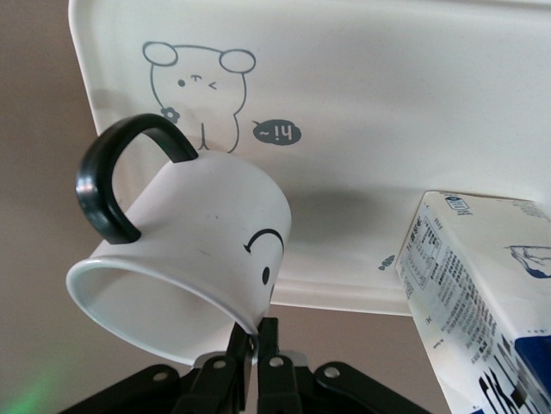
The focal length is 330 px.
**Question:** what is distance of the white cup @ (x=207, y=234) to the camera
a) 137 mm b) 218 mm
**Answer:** a) 137 mm

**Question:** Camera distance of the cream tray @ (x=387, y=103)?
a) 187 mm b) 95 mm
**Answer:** a) 187 mm

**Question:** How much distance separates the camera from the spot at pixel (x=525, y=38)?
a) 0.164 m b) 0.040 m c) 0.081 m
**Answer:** a) 0.164 m

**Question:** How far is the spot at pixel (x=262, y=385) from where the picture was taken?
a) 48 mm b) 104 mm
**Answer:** b) 104 mm

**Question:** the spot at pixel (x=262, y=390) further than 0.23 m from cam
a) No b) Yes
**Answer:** a) No

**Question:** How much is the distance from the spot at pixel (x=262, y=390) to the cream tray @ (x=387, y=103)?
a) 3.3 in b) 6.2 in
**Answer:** b) 6.2 in

